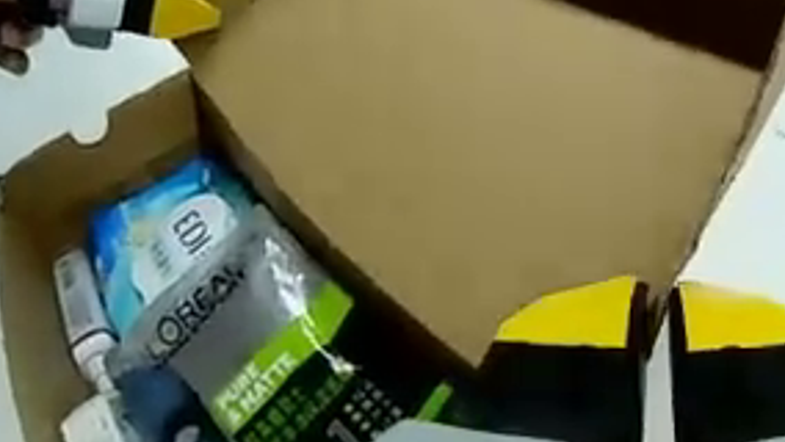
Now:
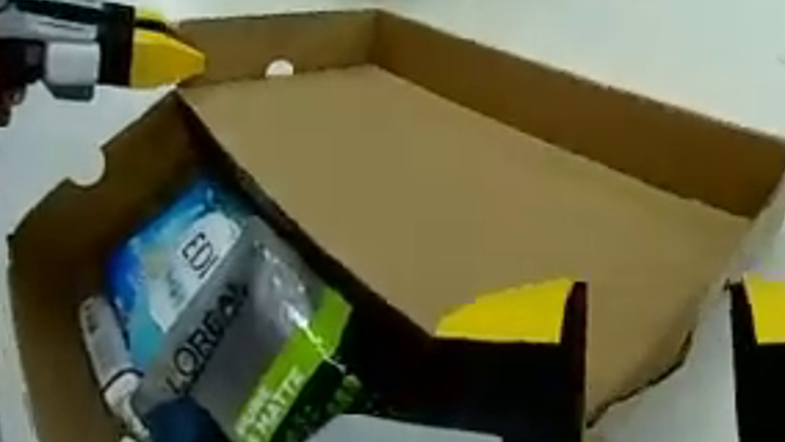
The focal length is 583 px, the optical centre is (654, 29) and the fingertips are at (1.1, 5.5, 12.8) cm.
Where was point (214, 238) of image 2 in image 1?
[208, 219]
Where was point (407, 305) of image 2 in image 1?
[415, 306]
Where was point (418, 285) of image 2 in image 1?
[430, 290]
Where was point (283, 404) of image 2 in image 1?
[270, 385]
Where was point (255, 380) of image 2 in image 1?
[243, 359]
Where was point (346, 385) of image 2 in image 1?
[339, 374]
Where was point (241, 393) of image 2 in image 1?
[227, 369]
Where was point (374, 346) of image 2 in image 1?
[370, 341]
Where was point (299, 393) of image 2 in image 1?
[289, 376]
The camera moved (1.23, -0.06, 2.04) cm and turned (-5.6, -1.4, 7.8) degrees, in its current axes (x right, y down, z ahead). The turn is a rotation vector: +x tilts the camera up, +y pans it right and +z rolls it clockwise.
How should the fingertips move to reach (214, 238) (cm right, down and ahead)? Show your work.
Match in image 1: (208, 219)
Lens distortion: too large to triangulate
Depth ≈ 21.7 cm
Right of the camera ≈ -22.1 cm
Down from the camera ≈ 10.5 cm
Offset = (right, down, depth) − fingertips = (-22.1, 10.5, 21.7) − (1.1, 5.5, 12.8) = (-23.2, 5.0, 8.9) cm
If I closed now, would that point be between the fingertips? no
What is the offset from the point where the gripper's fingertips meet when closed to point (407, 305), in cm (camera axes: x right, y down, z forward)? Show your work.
Match in image 1: (415, 306)
Lens distortion: too large to triangulate
Depth ≈ 14.3 cm
Right of the camera ≈ -7.1 cm
Down from the camera ≈ 7.9 cm
Offset = (right, down, depth) − fingertips = (-7.1, 7.9, 14.3) − (1.1, 5.5, 12.8) = (-8.2, 2.4, 1.5) cm
If I closed now, would that point be between the fingertips? no
